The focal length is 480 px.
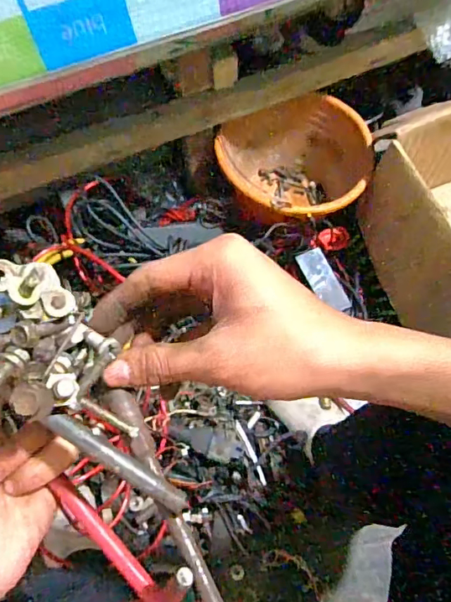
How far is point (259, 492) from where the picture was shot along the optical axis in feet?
2.204

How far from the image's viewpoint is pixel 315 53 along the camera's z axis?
0.753 meters

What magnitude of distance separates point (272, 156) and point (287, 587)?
0.727 metres

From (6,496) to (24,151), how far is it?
56.0cm

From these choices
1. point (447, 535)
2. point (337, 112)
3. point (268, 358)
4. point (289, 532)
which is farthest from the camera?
point (337, 112)

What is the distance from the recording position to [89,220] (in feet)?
2.396

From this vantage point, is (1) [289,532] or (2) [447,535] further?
(1) [289,532]

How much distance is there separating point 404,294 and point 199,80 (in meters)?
0.433

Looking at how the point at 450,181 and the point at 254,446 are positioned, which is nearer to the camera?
the point at 254,446

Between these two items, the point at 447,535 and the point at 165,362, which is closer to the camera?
the point at 165,362

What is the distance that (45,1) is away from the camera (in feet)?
1.479

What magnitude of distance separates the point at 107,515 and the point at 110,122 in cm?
54.8

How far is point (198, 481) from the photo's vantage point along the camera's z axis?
65.7 centimetres

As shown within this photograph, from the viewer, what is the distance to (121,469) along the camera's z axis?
0.703ft

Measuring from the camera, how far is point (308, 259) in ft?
2.514

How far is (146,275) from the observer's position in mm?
245

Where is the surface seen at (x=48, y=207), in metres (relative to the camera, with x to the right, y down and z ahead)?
(-0.267, -0.141, 0.717)

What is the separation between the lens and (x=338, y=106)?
0.810 metres

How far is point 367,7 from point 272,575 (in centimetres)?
84.4

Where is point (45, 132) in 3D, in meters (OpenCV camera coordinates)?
(-0.248, -0.232, 0.658)

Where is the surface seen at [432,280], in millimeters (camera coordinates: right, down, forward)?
(293, -29, 673)

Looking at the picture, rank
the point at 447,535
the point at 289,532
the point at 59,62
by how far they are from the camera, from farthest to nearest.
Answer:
the point at 289,532
the point at 59,62
the point at 447,535

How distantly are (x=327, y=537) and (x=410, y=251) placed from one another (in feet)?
1.389
